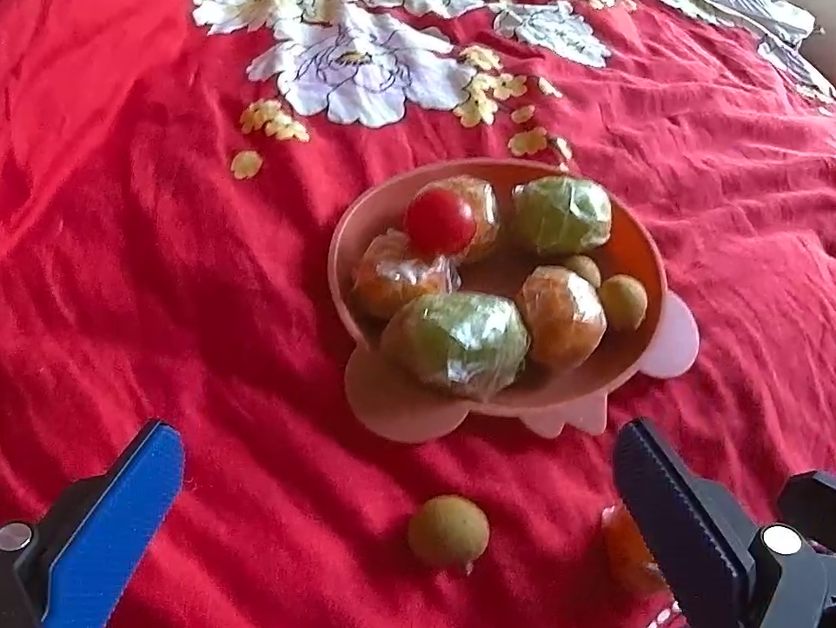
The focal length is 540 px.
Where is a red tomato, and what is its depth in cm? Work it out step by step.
Pixel: (441, 222)
Edges: (404, 222), (476, 222)
Size in the image = 476 - 404 = 72 px
True size ≈ 2.9 cm
Distance = focal length × true size / size in the image = 540 × 2.9 / 72 = 21.8 cm
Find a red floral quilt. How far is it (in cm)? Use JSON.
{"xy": [142, 123], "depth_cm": 28.7}
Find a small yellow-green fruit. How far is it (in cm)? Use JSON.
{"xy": [450, 531], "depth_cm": 15.8}
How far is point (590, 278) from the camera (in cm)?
23.2
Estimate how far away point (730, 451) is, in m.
0.193
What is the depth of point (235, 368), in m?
0.202
